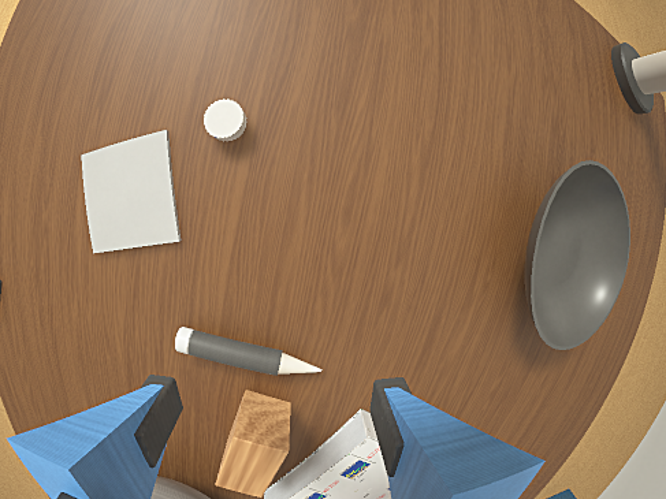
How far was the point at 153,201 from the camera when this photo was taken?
0.171m

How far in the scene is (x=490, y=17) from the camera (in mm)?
176

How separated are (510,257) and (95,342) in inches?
13.82

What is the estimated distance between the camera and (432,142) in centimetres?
19.0

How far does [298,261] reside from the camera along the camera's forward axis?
0.634 ft

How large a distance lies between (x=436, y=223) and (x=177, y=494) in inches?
12.44

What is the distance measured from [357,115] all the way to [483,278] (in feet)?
0.494

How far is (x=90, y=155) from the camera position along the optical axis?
0.158 meters

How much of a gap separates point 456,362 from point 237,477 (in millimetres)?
192

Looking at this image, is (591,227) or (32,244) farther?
(591,227)

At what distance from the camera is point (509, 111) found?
0.629ft

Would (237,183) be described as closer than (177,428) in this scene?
Yes

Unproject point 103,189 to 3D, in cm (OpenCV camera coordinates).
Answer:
(-16.1, -4.4, 16.4)

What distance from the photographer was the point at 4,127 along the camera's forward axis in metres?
0.137

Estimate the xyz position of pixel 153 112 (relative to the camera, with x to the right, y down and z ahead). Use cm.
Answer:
(-12.0, -9.6, 16.3)

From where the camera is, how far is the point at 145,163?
165 millimetres

